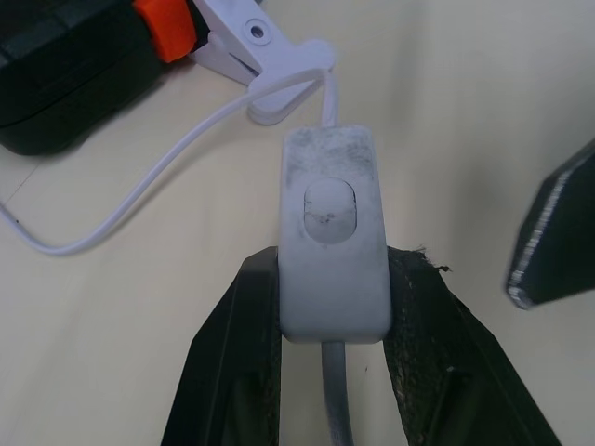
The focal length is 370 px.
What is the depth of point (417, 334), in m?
0.065
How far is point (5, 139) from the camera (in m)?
0.196
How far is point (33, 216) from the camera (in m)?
0.213
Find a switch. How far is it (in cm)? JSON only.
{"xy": [332, 237], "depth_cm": 8.0}
